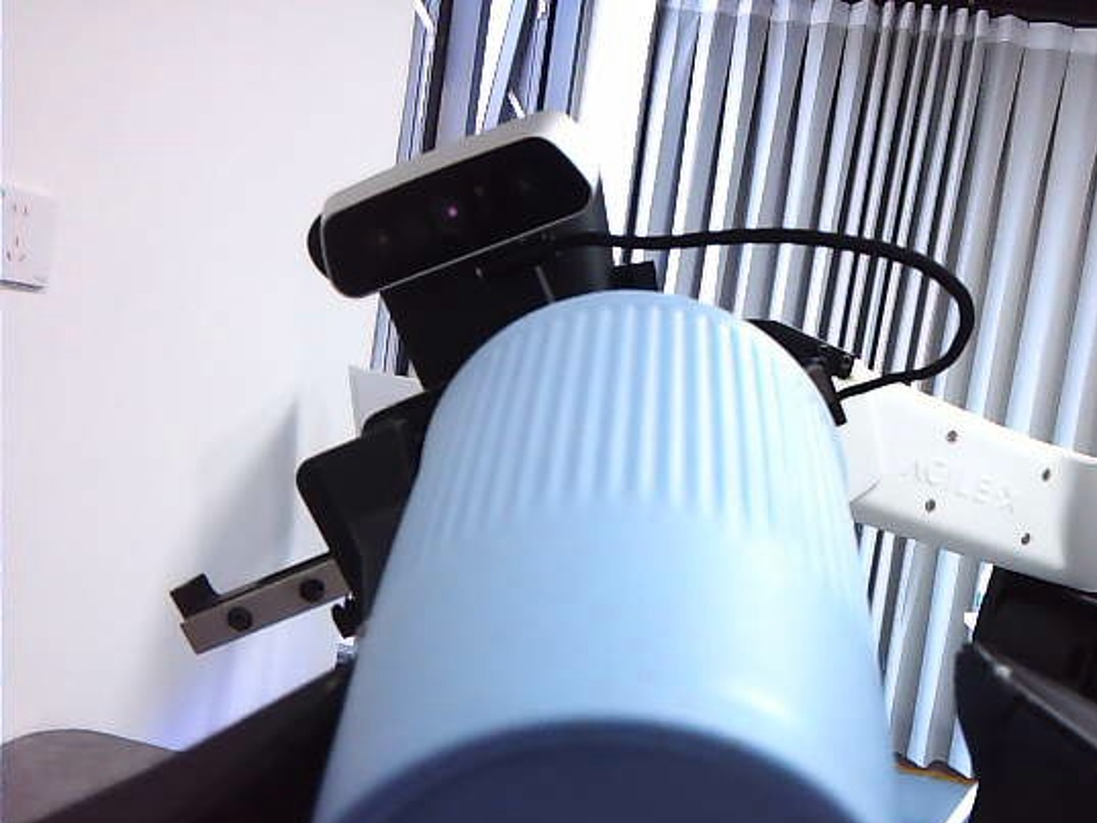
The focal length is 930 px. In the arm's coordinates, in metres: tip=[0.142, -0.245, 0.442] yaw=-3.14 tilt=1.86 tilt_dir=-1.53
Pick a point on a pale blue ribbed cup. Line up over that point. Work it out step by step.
Pale blue ribbed cup: pixel (609, 764)
Spot straight below the gripper: (668, 678)
Gap right in the picture ≈ -0.006 m
Gap up in the picture ≈ -0.054 m
Picture right, in the arm's axes = (cos(yaw), sin(yaw)) = (cos(-3.14), sin(-3.14)) = (-1.000, -0.002)
Picture up, in the arm's axes = (-sin(yaw), cos(yaw)) = (0.002, -1.000)
Move = gap right × picture right + gap up × picture up = -0.006 × (-1.000, -0.002) + (-0.054) × (0.002, -1.000) = (0.006, 0.054) m
Target = tip + move = (0.142, -0.245) + (0.006, 0.054) = (0.148, -0.191) m
Distance to move = √(0.006² + 0.054²) = 0.054 m
Lined up to begin with (within 0.02 m)? 0.054 ≥ 0.02, so no
